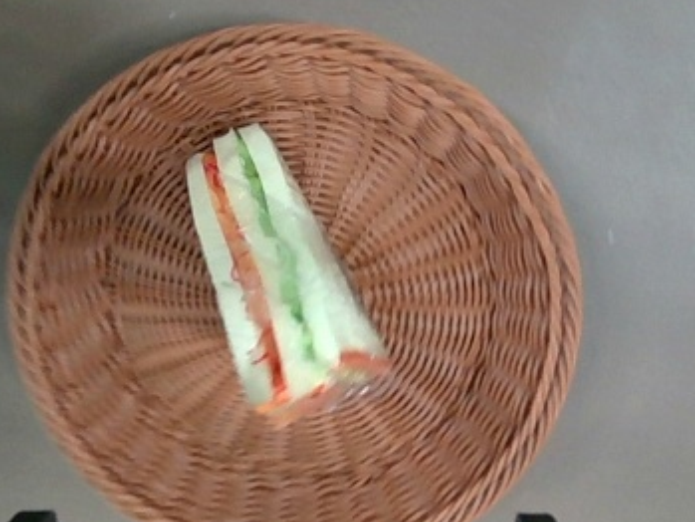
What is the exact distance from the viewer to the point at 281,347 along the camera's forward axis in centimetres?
32.7

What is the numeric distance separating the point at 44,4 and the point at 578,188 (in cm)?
30.4

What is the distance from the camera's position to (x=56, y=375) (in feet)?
1.373

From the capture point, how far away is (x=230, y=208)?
37.3cm

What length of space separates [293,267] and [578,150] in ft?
0.577

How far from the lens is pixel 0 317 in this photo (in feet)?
1.509

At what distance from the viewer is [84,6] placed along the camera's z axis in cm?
41.3

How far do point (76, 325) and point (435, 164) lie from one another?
216mm

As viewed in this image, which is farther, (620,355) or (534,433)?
(620,355)

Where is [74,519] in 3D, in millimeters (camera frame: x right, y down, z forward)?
(-176, 166, 493)

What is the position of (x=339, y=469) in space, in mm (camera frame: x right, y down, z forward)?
(-5, 124, 458)

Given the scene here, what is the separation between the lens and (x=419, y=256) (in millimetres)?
418

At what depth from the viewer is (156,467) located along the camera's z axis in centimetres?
44.2

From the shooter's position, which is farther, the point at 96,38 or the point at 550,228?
the point at 96,38

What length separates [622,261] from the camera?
1.414ft

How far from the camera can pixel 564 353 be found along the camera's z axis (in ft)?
1.267

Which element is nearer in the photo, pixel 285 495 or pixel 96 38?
pixel 96 38

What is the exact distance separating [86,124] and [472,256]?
0.210 meters

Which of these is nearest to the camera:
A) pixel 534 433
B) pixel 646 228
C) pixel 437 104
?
pixel 437 104

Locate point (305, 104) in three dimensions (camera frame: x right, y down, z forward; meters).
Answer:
(-0.022, -0.082, 0.409)

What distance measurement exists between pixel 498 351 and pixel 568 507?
0.401ft

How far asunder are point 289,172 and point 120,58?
118 millimetres

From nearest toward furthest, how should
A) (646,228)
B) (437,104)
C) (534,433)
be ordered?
(437,104) → (534,433) → (646,228)
